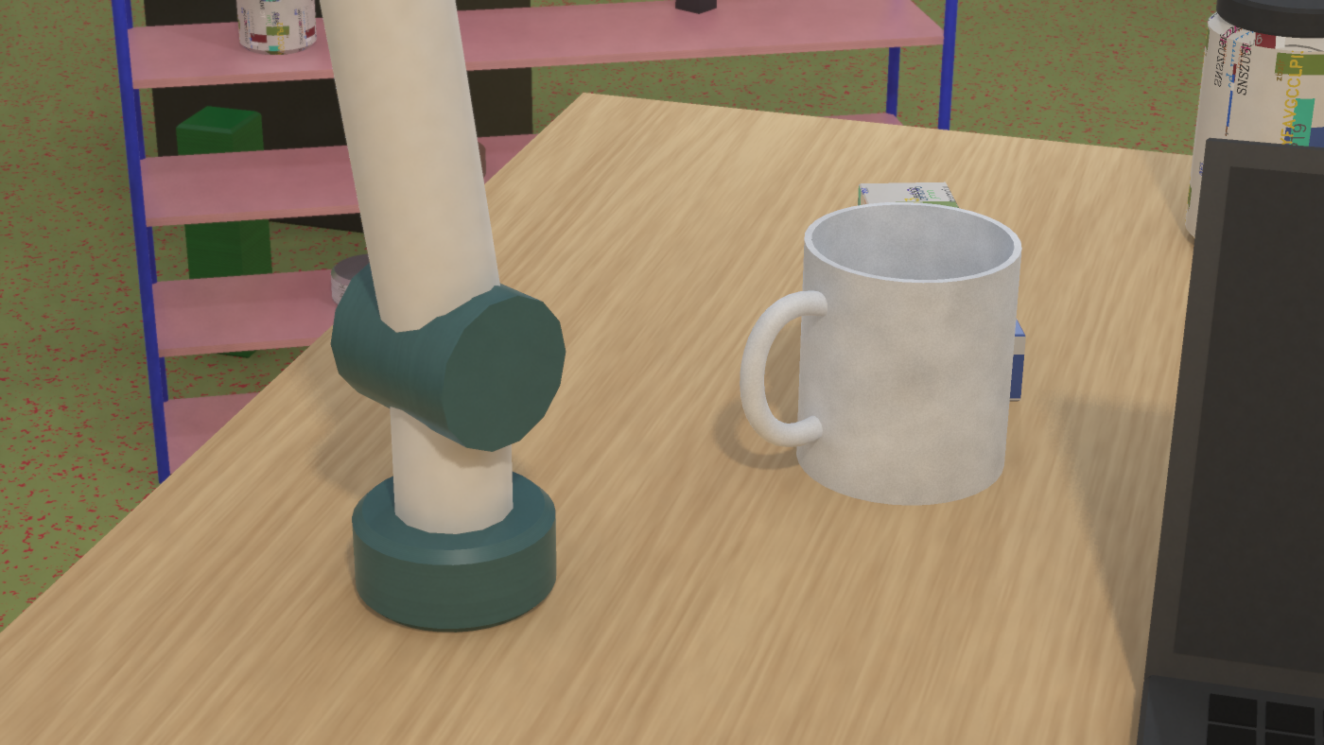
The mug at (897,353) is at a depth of 90.3 cm.
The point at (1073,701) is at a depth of 80.0 cm.
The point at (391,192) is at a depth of 77.1 cm.
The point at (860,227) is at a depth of 96.6 cm.
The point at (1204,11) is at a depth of 388.8 cm.
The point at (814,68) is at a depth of 358.0 cm.
